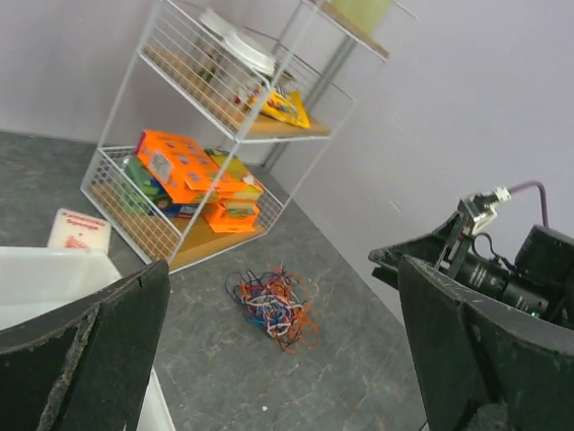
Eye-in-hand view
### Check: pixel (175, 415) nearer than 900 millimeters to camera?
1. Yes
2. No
1

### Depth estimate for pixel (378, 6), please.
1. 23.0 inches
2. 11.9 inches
1

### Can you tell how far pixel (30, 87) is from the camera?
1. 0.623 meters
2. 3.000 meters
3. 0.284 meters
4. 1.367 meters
1

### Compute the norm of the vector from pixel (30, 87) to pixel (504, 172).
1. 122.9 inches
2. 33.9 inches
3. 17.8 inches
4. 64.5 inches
2

